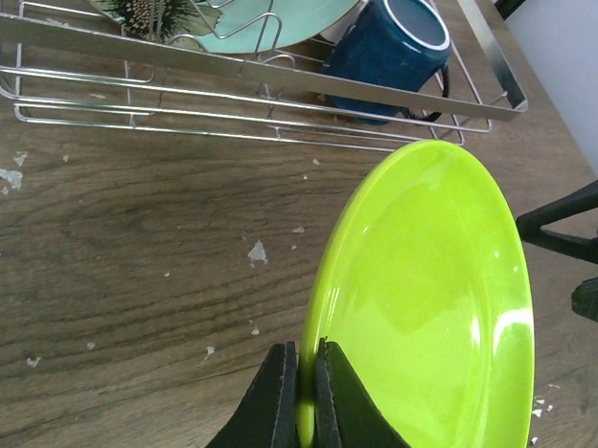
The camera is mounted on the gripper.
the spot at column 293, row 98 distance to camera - 37 cm
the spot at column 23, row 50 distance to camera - 27 cm
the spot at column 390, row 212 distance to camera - 14 cm
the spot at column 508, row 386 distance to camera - 17 cm
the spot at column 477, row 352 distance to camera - 17 cm
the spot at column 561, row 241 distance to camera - 23 cm
